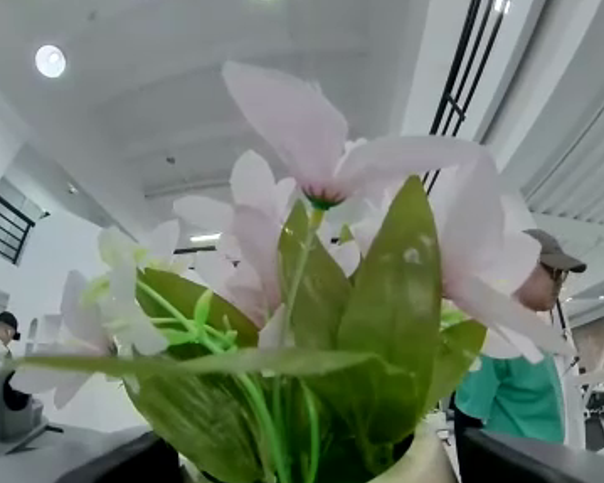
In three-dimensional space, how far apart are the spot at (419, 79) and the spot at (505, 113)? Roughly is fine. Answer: Roughly 2.2 m.
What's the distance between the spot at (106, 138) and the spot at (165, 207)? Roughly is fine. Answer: Roughly 2.2 m.
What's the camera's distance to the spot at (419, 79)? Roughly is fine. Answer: Roughly 2.9 m.
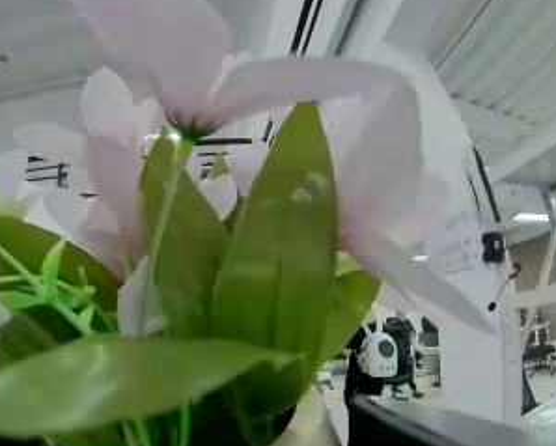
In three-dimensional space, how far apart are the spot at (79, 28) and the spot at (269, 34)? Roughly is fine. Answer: Roughly 2.9 m.
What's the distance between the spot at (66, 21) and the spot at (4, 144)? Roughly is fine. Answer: Roughly 3.4 m.
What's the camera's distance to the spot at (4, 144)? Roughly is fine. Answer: Roughly 4.2 m.
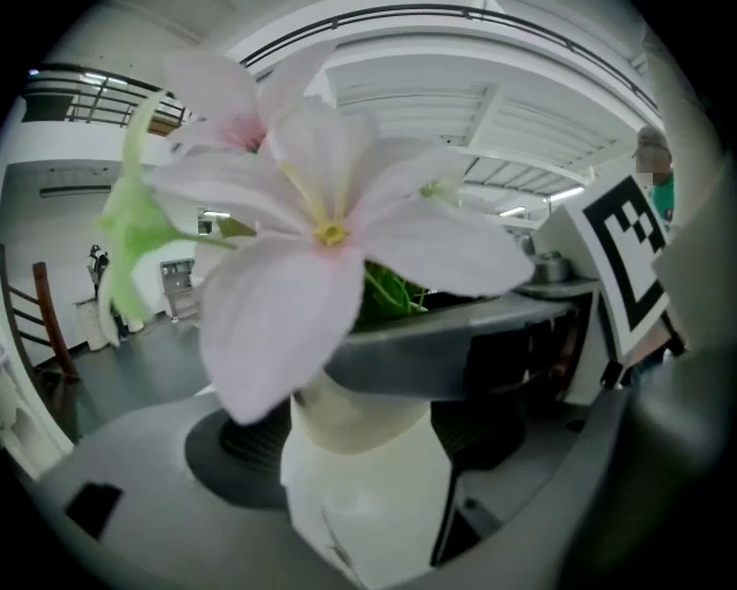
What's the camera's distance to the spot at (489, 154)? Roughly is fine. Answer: Roughly 0.7 m.
